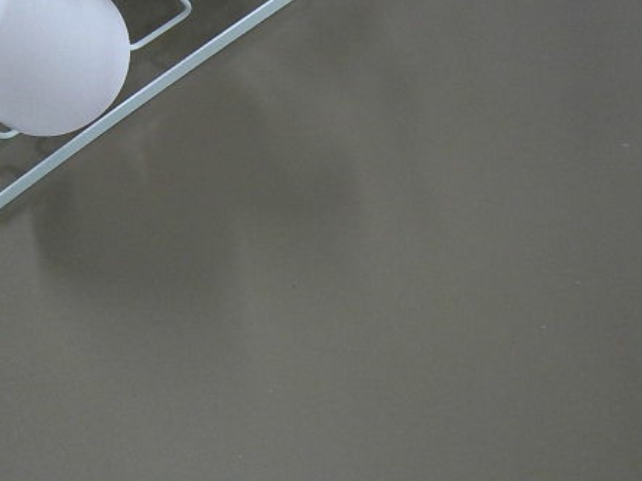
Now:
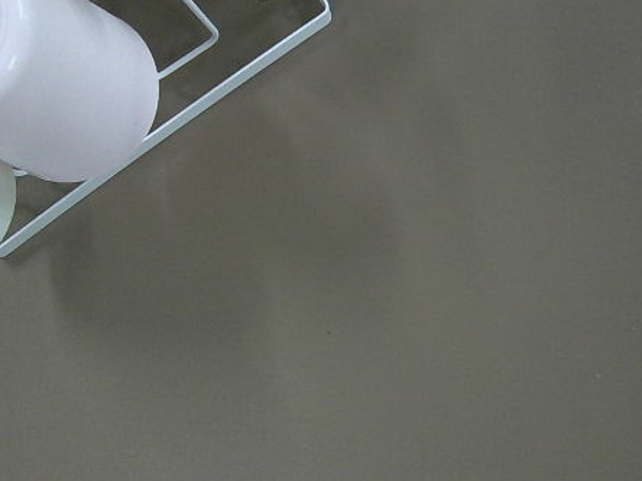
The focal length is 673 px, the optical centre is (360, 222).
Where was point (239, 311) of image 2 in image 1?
[209, 266]
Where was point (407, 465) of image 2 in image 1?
[364, 410]
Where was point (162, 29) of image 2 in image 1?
[139, 3]
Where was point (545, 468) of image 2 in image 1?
[493, 413]
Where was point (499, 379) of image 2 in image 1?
[451, 330]
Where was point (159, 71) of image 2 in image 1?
[135, 41]
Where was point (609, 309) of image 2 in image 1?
[554, 265]
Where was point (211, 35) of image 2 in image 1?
[184, 8]
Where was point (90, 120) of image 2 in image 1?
[62, 75]
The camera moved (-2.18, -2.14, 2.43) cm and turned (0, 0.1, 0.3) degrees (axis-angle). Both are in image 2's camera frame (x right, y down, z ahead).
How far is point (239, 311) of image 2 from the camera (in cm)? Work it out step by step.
In image 1: (209, 266)
Lens distortion: small
With the camera's turn undone = (209, 266) rotated by (0, -0.1, -0.3) degrees = (208, 267)
Disparity in y = 267 - 311 = -44 px
Pixels from centre = 267 - 222 = 45 px
Depth = (focal length * move down - pixels from centre * move ahead) / disparity = (673 * (-2.14) - 45 * 2.43) / (-44) = (-1440.22 - 109.35) / (-44) = -1549.57 / (-44) = 35.2 cm
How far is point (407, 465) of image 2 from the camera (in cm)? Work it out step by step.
In image 1: (364, 410)
Lens distortion: small
With the camera's turn undone = (364, 410) rotated by (0, -0.1, -0.3) degrees = (364, 410)
Disparity in y = 410 - 465 = -55 px
Pixels from centre = 410 - 222 = 188 px
Depth = (focal length * move down - pixels from centre * move ahead) / disparity = (673 * (-2.14) - 188 * 2.43) / (-55) = (-1440.22 - 456.84) / (-55) = -1897.06 / (-55) = 34.5 cm
